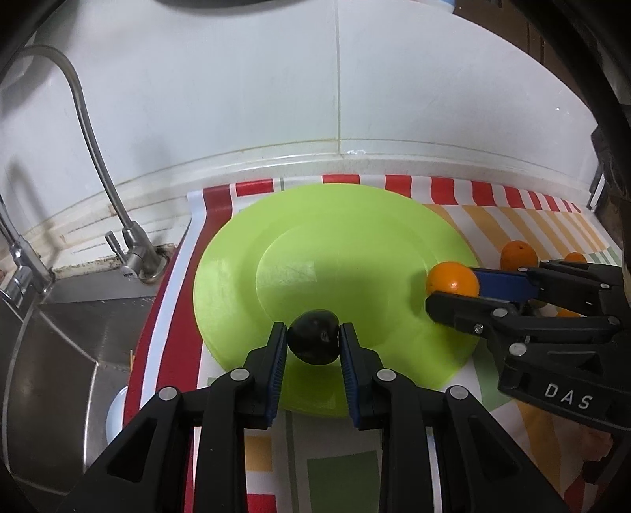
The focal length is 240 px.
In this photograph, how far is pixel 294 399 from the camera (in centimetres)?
10.7

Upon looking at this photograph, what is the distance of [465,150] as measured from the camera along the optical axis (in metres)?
0.252

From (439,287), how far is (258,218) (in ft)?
0.533

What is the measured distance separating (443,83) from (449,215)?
0.161 m

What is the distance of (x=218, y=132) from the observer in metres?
0.217

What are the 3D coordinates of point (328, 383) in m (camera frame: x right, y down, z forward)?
(0.008, 0.061, 0.117)

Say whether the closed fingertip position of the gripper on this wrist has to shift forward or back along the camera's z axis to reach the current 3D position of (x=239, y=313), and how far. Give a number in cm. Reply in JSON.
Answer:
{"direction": "forward", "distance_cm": 2.0}

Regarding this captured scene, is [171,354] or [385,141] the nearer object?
[171,354]

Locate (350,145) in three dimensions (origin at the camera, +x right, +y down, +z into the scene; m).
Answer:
(0.042, -0.138, 0.246)

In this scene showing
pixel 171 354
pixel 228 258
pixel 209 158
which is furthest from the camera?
pixel 209 158

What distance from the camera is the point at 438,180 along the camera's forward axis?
26.0 cm

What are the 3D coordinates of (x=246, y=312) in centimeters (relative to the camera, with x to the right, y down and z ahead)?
(-4.4, 2.9, 15.3)

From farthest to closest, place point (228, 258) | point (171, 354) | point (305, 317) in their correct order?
point (228, 258), point (171, 354), point (305, 317)

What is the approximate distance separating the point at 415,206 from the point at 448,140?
0.128m

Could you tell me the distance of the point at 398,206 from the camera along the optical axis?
0.724 ft

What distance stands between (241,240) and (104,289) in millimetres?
193

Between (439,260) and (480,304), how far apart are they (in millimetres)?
90

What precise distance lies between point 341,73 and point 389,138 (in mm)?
95

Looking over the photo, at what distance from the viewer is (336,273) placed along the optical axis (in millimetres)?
182

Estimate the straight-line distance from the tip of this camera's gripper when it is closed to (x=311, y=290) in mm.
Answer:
46

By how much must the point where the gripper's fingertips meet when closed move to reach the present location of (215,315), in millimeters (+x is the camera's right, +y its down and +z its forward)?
(-62, -4, 14)

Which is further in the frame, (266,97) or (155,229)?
(155,229)

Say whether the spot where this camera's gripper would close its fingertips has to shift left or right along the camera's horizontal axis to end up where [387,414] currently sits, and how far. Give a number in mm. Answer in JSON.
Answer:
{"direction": "right", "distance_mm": 24}

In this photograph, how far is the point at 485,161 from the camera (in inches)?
10.12

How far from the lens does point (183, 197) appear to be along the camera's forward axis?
247 mm

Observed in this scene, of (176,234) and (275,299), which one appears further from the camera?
(176,234)

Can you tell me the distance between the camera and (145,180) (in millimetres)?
234
